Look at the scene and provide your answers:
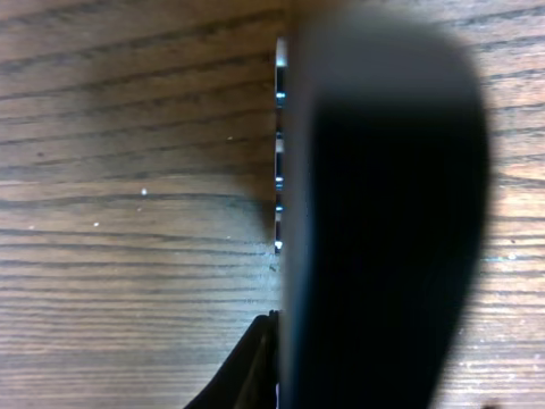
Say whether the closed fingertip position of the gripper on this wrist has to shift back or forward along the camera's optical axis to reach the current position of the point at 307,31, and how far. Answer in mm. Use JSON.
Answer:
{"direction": "back", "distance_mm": 17}

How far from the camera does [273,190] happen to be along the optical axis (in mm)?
99

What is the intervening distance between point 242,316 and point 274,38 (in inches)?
3.53

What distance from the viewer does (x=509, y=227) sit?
0.101 meters

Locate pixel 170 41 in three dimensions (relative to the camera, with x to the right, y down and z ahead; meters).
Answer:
(-0.022, -0.035, 0.081)

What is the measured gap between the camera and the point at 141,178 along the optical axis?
3.94 inches

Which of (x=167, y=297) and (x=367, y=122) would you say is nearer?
(x=367, y=122)

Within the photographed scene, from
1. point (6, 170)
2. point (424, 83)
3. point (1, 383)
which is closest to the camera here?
point (424, 83)

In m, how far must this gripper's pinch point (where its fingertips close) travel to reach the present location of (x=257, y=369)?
0.032

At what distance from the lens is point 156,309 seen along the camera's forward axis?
0.422ft

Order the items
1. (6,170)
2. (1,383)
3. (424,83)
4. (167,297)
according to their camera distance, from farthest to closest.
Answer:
(1,383)
(167,297)
(6,170)
(424,83)

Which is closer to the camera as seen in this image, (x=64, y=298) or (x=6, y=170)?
(x=6, y=170)

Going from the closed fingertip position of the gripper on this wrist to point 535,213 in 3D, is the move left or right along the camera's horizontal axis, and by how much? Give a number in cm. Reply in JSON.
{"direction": "right", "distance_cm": 6.8}

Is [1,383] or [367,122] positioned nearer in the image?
[367,122]

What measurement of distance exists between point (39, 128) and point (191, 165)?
0.123 ft

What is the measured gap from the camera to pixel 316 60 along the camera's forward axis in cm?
8.0

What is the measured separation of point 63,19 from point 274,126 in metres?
0.049

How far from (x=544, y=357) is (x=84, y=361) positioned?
0.177m

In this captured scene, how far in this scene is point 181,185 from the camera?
10.0cm

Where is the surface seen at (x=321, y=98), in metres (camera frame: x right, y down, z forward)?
(0.011, -0.025, 0.085)

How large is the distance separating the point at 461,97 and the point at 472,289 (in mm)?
65

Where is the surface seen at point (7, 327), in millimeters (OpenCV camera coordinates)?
(-95, 44, 138)

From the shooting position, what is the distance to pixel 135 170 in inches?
3.89

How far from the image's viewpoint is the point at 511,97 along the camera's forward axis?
8.1 centimetres

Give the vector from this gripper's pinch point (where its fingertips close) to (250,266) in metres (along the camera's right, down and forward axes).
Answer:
(-0.013, -0.015, 0.020)

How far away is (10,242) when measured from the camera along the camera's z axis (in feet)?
0.378

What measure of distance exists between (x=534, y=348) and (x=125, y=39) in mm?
164
